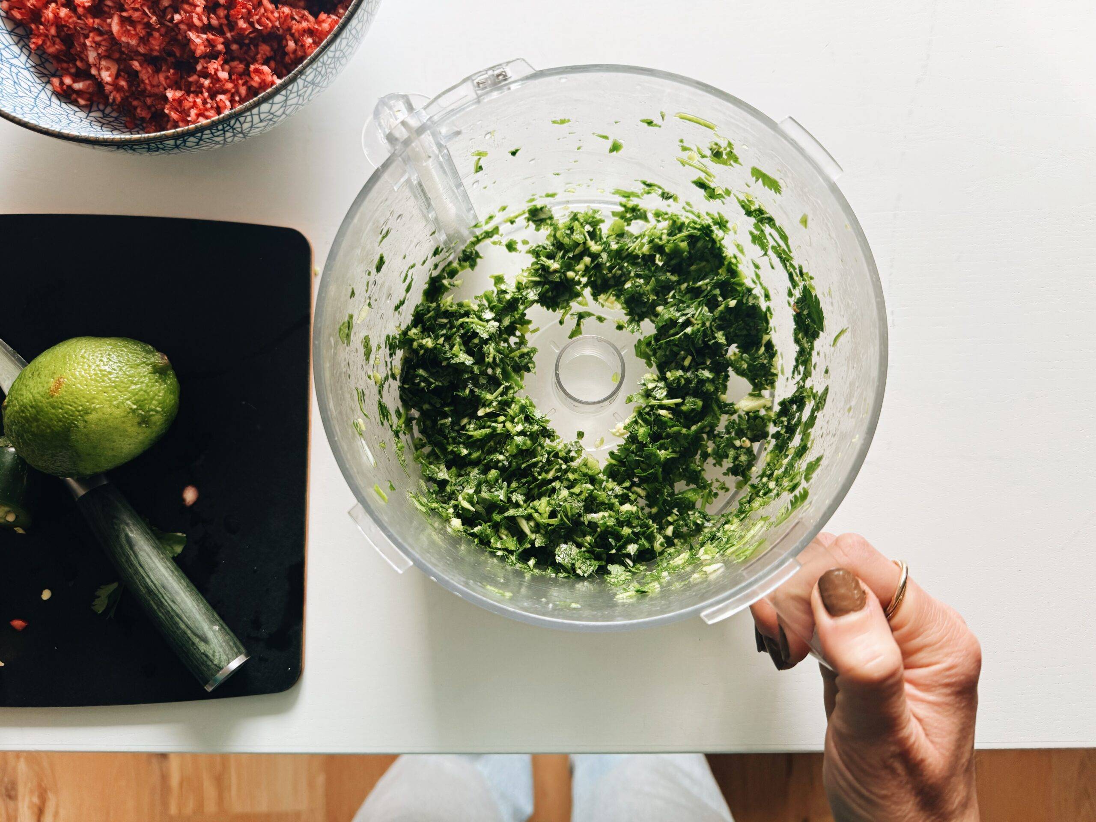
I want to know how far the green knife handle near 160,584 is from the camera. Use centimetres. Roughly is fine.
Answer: Approximately 36 cm.
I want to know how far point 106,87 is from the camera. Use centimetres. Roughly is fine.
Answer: Approximately 35 cm.
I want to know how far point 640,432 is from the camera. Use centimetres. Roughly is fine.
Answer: Approximately 37 cm.
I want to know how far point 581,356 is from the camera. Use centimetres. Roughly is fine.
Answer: Approximately 39 cm.
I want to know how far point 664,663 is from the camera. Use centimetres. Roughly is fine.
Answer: Approximately 37 cm.
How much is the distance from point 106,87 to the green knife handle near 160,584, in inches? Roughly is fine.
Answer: My estimate is 7 in.
